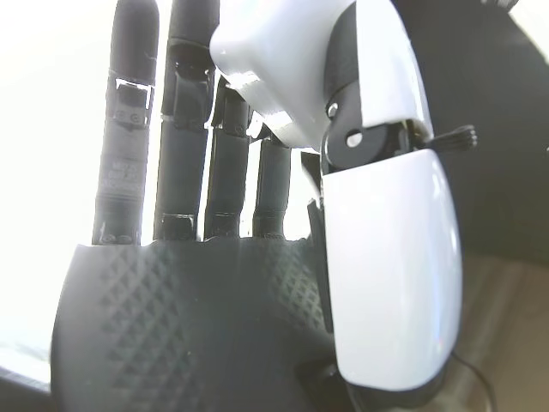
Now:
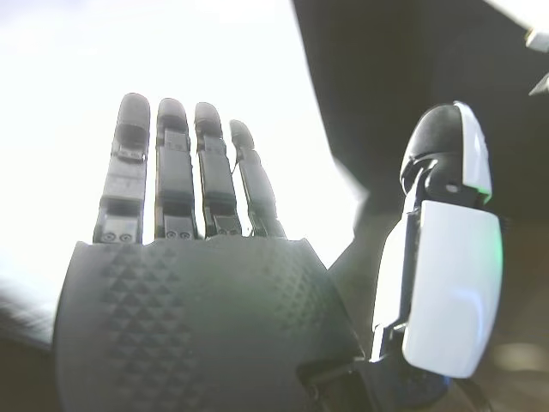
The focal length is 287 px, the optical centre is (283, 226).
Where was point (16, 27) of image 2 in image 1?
out of view
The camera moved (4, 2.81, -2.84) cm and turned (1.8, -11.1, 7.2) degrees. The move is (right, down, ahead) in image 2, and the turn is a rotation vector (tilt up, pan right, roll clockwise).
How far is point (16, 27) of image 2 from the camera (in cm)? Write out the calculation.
Match in image 1: out of view, so can't triangulate
Depth: about 31.1 cm
